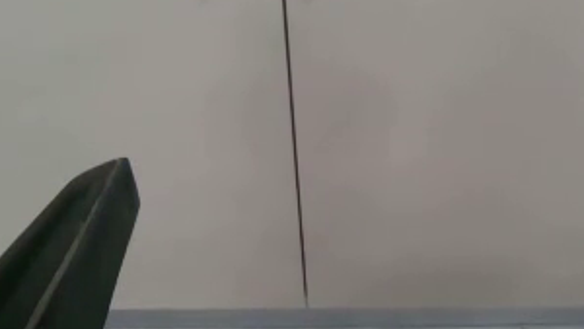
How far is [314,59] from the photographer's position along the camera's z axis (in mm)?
541

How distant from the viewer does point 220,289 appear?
29.41 inches

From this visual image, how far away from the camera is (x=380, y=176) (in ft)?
2.036

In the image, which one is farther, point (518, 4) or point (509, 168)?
point (509, 168)

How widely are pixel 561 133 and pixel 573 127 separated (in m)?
0.011

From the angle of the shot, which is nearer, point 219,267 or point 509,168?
point 509,168

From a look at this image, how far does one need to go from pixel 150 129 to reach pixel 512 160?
344 mm

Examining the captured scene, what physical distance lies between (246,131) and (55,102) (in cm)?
17.2

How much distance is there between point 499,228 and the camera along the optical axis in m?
0.661

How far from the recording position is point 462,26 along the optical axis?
0.514 meters

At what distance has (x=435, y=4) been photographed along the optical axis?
19.79 inches

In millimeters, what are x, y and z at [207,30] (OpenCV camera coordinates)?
(-69, -109, 529)

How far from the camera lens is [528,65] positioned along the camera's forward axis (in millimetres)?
532

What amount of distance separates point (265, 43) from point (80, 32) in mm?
152

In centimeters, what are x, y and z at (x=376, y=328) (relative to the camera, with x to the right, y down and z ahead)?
(11.7, 22.8, 86.5)

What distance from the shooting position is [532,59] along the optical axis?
1.737 ft

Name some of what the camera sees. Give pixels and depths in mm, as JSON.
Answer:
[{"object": "cabinet doors", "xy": [487, 78], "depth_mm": 544}]

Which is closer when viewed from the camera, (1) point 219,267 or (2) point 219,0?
(2) point 219,0
